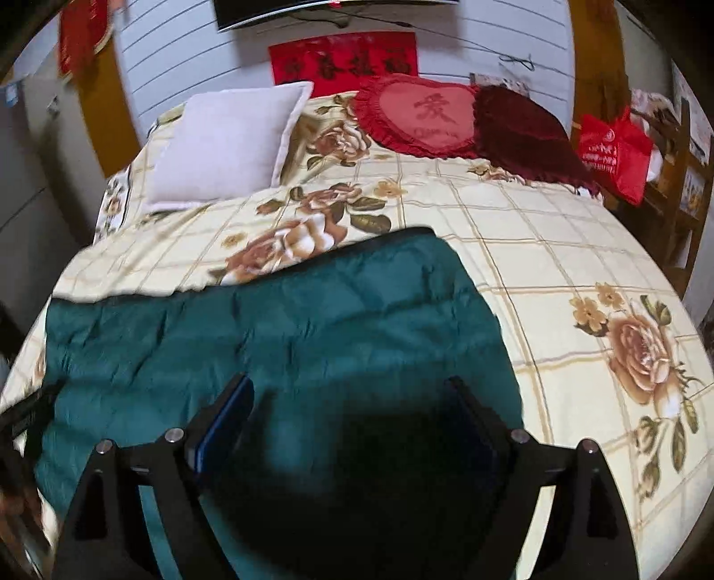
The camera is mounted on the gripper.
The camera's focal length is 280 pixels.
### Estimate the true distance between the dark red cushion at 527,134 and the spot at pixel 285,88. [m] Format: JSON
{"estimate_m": 0.741}

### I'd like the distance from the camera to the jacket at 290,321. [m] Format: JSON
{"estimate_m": 0.159}

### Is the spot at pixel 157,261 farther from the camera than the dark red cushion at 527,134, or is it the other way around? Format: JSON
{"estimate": "dark red cushion at 527,134"}

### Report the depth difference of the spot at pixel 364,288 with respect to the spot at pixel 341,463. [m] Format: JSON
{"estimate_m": 0.055}

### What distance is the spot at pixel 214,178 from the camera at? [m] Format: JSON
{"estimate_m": 0.533}

